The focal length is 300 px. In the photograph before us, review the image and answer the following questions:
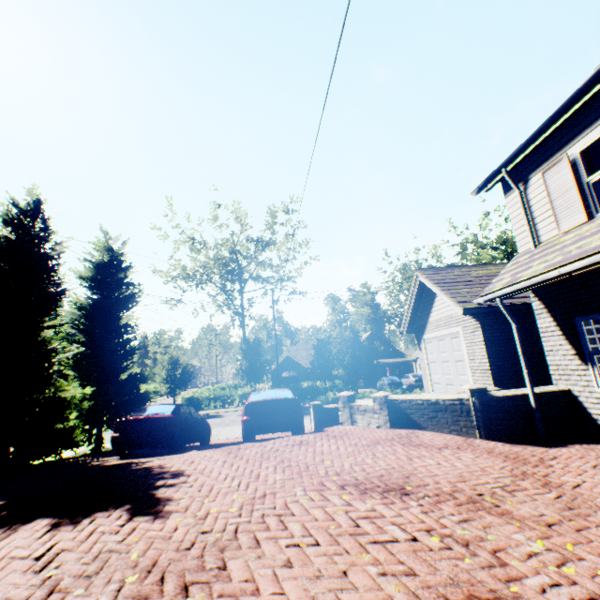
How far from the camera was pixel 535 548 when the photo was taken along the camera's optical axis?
9.59ft

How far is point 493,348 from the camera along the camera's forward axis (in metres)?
9.97

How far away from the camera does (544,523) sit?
3391 millimetres

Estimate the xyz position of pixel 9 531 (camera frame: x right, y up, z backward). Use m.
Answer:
(-3.95, -3.14, -4.08)

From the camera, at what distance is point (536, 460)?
5.34 m

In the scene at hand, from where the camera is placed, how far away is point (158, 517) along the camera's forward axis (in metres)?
4.07

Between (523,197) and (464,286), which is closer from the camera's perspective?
(523,197)

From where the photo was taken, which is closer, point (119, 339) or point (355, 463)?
point (355, 463)

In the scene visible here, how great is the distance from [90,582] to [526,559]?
411cm

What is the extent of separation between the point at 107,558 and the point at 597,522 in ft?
17.8

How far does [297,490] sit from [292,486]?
8.6 inches

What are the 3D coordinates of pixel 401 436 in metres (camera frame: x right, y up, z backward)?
(2.38, -3.19, -7.02)

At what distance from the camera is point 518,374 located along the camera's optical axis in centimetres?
980

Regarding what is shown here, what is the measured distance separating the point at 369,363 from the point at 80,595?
1985 centimetres

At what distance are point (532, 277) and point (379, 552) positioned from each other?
20.1 ft

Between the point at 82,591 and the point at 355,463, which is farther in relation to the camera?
the point at 355,463

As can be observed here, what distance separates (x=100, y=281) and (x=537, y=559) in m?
19.3

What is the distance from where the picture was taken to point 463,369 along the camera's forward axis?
11336mm

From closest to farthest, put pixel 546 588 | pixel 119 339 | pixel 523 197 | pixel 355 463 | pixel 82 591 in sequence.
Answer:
pixel 546 588, pixel 82 591, pixel 355 463, pixel 523 197, pixel 119 339

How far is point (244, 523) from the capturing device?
12.0 ft

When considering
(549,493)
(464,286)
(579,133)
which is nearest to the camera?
(549,493)

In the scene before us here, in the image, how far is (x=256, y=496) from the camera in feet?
14.5

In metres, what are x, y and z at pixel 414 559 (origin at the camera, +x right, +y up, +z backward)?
(1.10, -2.48, -2.87)
